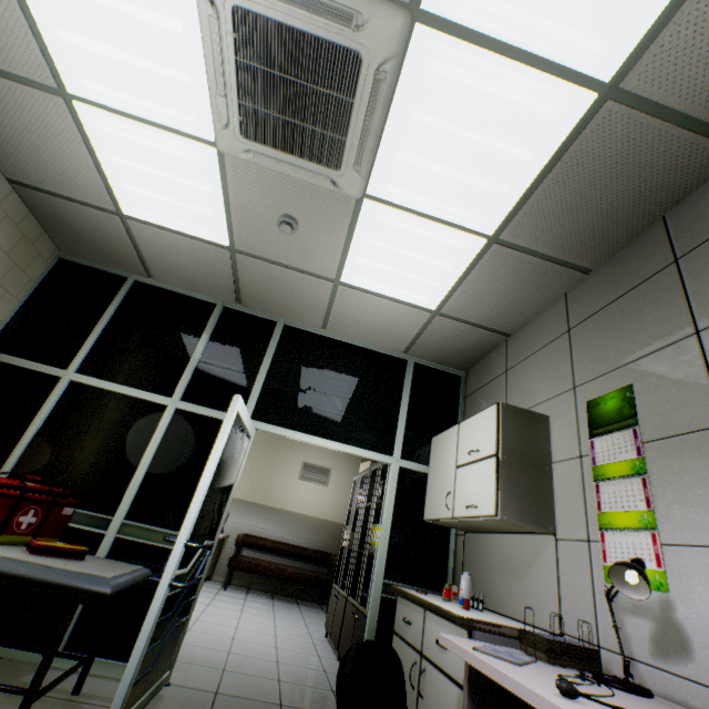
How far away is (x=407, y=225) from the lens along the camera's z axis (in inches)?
104

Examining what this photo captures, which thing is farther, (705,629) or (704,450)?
(704,450)

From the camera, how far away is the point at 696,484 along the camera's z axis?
5.23 feet

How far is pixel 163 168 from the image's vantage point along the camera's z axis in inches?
104

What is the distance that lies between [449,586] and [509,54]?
331 cm

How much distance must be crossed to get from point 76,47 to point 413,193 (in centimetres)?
212

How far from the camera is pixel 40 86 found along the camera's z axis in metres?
2.29

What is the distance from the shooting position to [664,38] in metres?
1.51

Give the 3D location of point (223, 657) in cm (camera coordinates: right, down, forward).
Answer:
(-126, 291, 340)

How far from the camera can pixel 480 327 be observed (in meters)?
3.54

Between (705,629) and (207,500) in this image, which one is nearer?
(705,629)

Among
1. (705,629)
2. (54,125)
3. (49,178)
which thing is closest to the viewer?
(705,629)

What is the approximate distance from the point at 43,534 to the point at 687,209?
450 cm

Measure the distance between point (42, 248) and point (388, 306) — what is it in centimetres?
361

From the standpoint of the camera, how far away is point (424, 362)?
4289 mm

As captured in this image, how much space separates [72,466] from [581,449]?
13.2ft

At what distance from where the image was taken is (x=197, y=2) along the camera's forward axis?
1.71 m

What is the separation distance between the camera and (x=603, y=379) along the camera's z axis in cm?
227

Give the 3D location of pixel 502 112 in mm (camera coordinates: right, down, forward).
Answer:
(782, -1280, 1875)

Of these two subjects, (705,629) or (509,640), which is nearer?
(705,629)

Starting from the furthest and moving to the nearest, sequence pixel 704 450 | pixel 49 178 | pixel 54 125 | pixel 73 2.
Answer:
pixel 49 178 > pixel 54 125 > pixel 73 2 > pixel 704 450

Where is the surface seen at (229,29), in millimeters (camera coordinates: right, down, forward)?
(-613, -1599, 1743)

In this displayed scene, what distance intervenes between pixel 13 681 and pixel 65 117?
3.69 meters
